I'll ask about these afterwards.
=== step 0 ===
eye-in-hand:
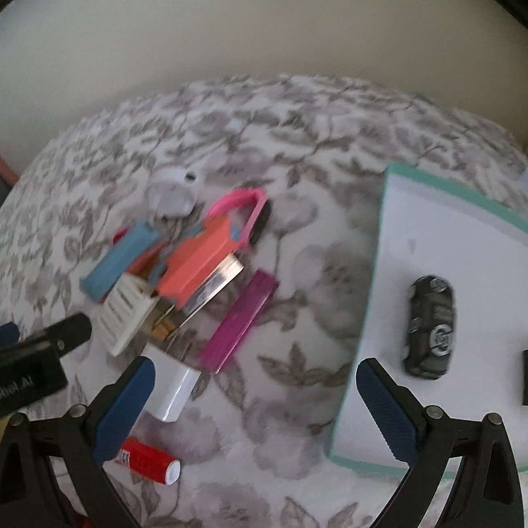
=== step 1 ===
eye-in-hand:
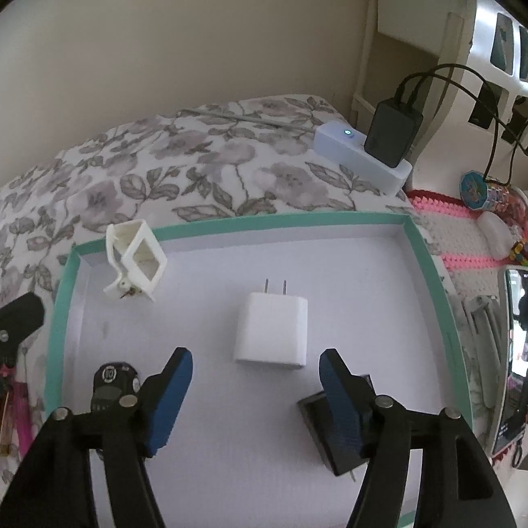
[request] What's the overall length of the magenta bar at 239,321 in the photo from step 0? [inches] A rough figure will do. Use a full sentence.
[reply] The physical length of the magenta bar at 239,321 in the photo from step 0 comes to roughly 3 in.
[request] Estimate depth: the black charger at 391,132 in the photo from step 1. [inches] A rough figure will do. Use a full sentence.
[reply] The black charger at 391,132 in the photo from step 1 lies at roughly 7 in from the camera.
